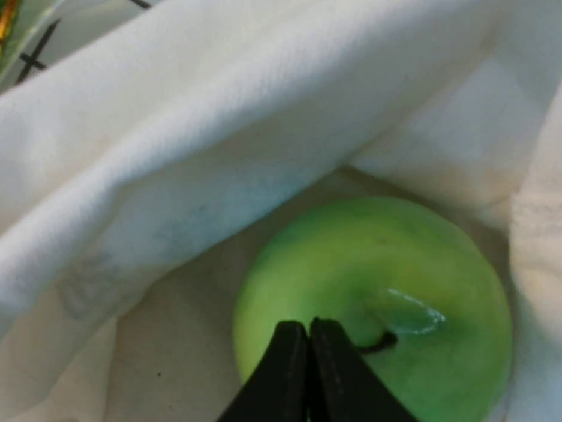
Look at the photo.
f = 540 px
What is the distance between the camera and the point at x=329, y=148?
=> 14.2 cm.
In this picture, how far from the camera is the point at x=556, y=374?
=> 15.3 cm.
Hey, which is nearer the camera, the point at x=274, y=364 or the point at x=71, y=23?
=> The point at x=274, y=364.
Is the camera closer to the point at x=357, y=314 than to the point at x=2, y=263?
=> No.
